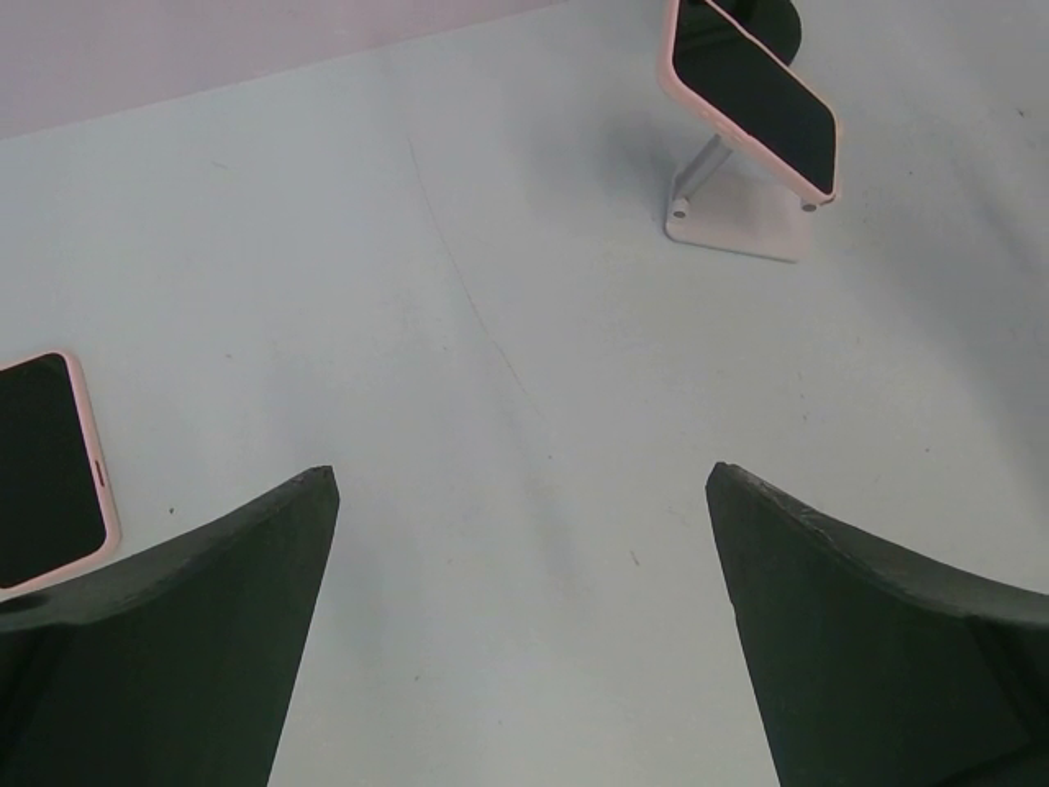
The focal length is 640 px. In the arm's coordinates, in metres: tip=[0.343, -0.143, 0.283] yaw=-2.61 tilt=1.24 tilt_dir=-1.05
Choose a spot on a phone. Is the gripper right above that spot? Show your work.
Phone: at (59, 528)
Going straight down, the gripper lands at: (519, 579)
Gap right in the picture ≈ -0.289 m
Gap up in the picture ≈ 0.030 m
Picture right, in the arm's axes = (cos(yaw), sin(yaw)) = (cos(-2.61), sin(-2.61)) = (-0.862, -0.507)
Picture up, in the arm's axes = (-sin(yaw), cos(yaw)) = (0.507, -0.862)
Move = gap right * picture right + gap up * picture up = -0.289 * (-0.862, -0.507) + 0.030 * (0.507, -0.862) = (0.264, 0.121) m
Goal = tip + move = (0.343, -0.143) + (0.264, 0.121) = (0.607, -0.022) m
Distance to move = sqrt(0.264^2 + 0.121^2) = 0.290 m
Lined up (within 0.02 m)? 0.290 >= 0.02, so no
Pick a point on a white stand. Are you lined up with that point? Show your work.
White stand: at (726, 212)
Going straight down, the gripper lands at: (519, 579)
Gap right in the picture ≈ 0.160 m
Gap up in the picture ≈ 0.272 m
Picture right, in the arm's axes = (cos(yaw), sin(yaw)) = (cos(-2.61), sin(-2.61)) = (-0.862, -0.507)
Picture up, in the arm's axes = (-sin(yaw), cos(yaw)) = (0.507, -0.862)
Move = gap right * picture right + gap up * picture up = 0.160 * (-0.862, -0.507) + 0.272 * (0.507, -0.862) = (0.000, -0.316) m
Goal = tip + move = (0.343, -0.143) + (0.000, -0.316) = (0.343, -0.459) m
Distance to move = sqrt(0.000^2 + (-0.316)^2) = 0.316 m
Lined up (within 0.02 m)? 0.316 >= 0.02, so no
